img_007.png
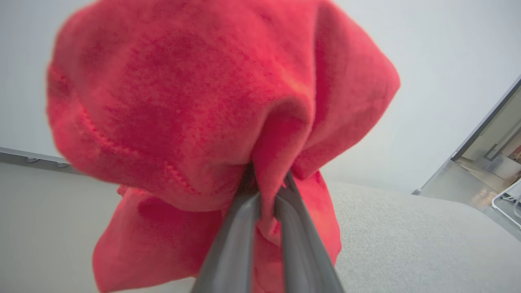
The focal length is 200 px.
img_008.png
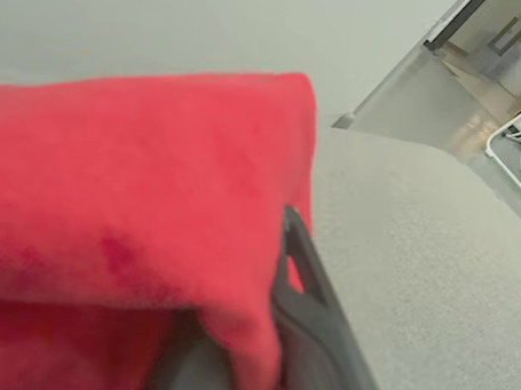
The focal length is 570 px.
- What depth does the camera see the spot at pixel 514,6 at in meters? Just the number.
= 4.690
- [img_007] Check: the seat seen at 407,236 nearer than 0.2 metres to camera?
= No.
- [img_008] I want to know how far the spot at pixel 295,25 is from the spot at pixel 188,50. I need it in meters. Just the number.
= 0.193
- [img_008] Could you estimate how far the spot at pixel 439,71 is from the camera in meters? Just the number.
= 4.320
